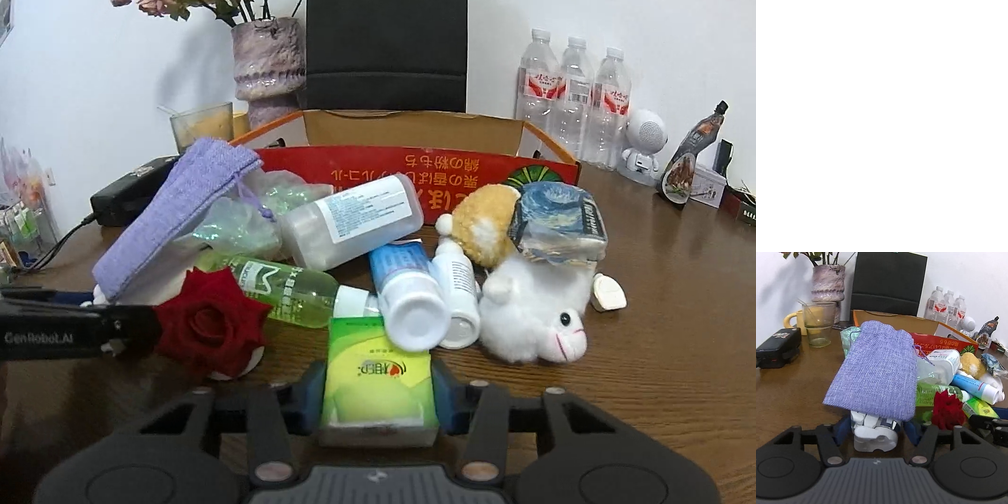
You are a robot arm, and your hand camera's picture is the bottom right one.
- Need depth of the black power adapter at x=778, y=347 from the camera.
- 8.5 in.
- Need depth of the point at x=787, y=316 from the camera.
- 14.2 in.
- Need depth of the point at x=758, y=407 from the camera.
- 5.9 in.
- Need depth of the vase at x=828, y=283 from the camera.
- 15.6 in.
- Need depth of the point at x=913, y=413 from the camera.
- 5.2 in.
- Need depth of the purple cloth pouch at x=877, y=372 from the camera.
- 6.3 in.
